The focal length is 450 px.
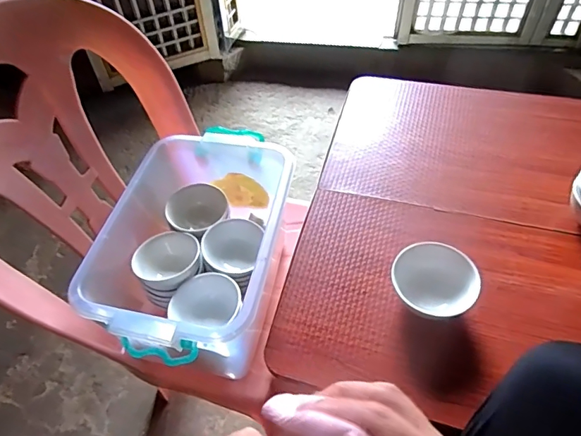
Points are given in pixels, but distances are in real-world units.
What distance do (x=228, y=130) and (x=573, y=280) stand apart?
1.713 ft

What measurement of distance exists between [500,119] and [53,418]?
110.6 centimetres

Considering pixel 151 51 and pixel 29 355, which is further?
pixel 29 355

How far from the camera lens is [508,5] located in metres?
1.40

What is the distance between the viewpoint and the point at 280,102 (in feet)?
5.29

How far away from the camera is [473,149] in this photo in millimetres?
729

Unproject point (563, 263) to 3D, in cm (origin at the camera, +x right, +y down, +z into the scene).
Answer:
(35.0, 5.8, 59.4)

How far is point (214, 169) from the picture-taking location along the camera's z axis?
0.73 m

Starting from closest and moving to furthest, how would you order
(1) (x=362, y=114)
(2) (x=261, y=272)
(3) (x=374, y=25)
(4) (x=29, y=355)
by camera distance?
(2) (x=261, y=272) < (1) (x=362, y=114) < (4) (x=29, y=355) < (3) (x=374, y=25)

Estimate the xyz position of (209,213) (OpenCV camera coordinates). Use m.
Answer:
(-0.128, -0.007, 0.704)

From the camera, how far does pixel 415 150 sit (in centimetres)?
72.5

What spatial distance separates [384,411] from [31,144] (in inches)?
21.50

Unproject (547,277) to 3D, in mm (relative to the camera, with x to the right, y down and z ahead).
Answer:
(324, 75, 585)

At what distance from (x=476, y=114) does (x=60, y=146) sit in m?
0.67

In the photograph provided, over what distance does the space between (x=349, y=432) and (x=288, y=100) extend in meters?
1.48

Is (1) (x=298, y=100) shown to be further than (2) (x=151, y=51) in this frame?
Yes

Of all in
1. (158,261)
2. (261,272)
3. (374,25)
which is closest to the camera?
(261,272)

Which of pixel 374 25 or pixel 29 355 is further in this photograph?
pixel 374 25

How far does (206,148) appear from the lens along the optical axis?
2.330 feet

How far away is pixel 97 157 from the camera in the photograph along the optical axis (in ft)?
2.22

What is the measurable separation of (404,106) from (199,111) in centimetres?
98.5

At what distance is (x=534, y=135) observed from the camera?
2.447ft

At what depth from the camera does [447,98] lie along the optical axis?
0.82 m
